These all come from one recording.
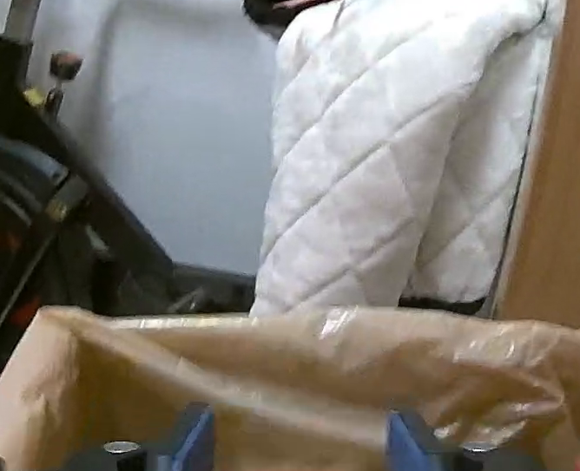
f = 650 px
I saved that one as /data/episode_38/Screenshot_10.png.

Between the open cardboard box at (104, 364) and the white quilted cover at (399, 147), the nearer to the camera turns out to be the open cardboard box.
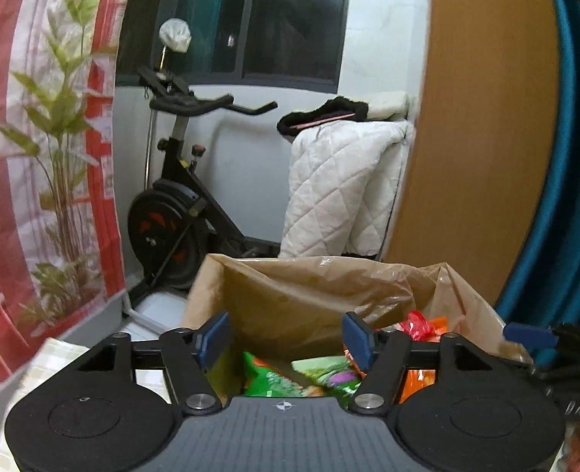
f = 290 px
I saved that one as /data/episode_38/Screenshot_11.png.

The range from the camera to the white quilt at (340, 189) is 64.4 centimeters.
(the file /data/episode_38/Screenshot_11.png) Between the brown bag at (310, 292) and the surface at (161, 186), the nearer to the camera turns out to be the brown bag at (310, 292).
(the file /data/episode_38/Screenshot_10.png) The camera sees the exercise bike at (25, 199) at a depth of 97.8 centimeters.
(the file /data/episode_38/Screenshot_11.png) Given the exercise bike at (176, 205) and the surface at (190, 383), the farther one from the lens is the exercise bike at (176, 205).
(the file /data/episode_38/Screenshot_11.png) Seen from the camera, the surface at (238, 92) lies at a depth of 107.8 centimeters.
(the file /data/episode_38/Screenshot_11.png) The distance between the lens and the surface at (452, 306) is 27.6 centimeters.
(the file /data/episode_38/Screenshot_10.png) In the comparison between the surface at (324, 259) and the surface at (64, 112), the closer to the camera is the surface at (324, 259).
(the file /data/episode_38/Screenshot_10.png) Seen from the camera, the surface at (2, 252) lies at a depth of 102.9 centimeters.
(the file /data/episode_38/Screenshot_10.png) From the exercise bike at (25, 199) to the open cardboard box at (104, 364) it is 80.1 centimeters.
